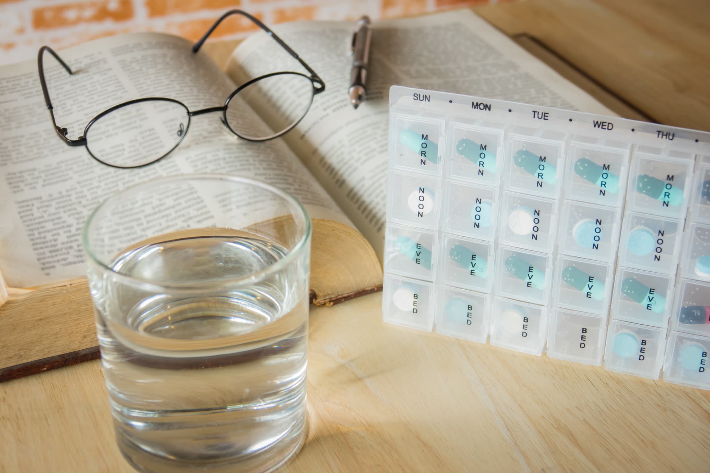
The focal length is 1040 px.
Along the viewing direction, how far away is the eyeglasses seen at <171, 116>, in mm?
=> About 528 millimeters.
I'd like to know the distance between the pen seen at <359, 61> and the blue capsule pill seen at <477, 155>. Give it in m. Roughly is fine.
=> About 0.17 meters.
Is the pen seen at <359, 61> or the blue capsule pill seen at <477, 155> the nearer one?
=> The blue capsule pill.
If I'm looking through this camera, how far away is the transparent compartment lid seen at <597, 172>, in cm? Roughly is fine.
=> About 41 centimeters.
